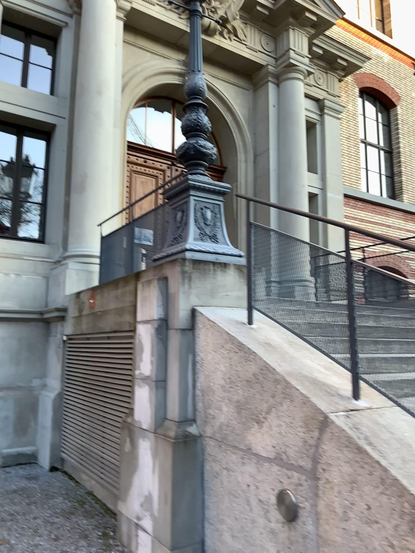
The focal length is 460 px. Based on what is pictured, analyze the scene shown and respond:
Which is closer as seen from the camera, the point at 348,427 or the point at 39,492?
the point at 348,427

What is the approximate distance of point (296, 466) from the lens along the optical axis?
8.20 ft

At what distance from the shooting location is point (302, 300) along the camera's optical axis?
300cm

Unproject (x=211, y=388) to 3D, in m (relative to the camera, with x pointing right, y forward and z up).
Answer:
(0.04, 3.26, -0.84)

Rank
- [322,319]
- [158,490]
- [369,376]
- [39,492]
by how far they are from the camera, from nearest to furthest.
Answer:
[369,376] < [322,319] < [158,490] < [39,492]

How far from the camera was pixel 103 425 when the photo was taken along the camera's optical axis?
4.59m

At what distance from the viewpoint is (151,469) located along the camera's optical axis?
11.0ft

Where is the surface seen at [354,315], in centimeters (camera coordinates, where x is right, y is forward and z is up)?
(83, 259, -25)

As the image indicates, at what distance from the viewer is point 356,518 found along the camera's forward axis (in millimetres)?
2076

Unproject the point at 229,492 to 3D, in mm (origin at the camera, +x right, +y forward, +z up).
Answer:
(149, 3043, -1474)

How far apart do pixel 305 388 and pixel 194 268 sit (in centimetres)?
148

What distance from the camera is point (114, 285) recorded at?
4426 millimetres

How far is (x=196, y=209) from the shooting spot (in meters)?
4.00

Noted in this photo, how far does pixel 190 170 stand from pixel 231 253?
0.86m

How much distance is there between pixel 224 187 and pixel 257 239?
894mm

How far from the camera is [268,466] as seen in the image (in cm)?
271

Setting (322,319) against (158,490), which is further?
(158,490)

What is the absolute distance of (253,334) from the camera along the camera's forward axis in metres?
3.17

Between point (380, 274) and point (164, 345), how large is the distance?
5.80ft

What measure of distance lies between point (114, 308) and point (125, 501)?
1.67 m

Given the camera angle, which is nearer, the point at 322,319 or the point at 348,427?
the point at 348,427

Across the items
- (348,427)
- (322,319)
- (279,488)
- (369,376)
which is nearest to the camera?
(348,427)

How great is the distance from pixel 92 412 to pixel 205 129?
3111 mm
